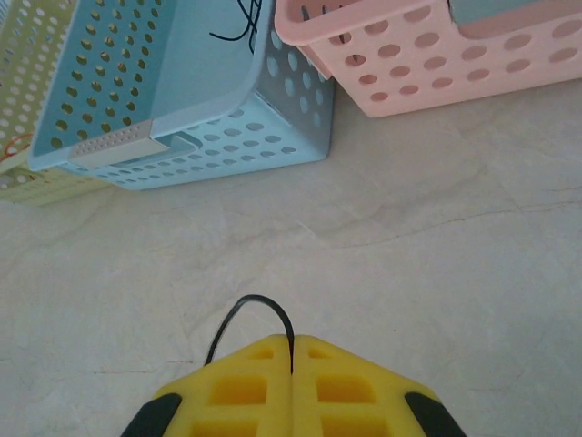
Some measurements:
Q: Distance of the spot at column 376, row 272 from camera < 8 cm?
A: no
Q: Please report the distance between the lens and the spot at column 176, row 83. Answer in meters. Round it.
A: around 0.32 m
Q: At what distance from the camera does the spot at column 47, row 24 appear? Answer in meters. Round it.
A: around 0.47 m
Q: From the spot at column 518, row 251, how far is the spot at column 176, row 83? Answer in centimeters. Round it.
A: around 30 cm
